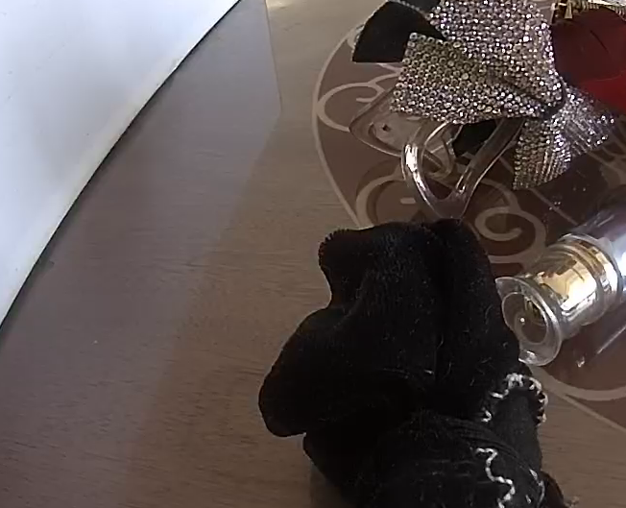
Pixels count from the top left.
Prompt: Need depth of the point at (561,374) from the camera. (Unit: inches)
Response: 5

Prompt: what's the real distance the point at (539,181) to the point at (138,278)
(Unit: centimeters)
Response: 12

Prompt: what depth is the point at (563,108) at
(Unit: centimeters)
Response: 14

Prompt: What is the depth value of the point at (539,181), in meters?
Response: 0.16

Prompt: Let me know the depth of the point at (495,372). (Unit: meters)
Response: 0.09

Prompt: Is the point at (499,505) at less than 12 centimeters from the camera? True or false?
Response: True

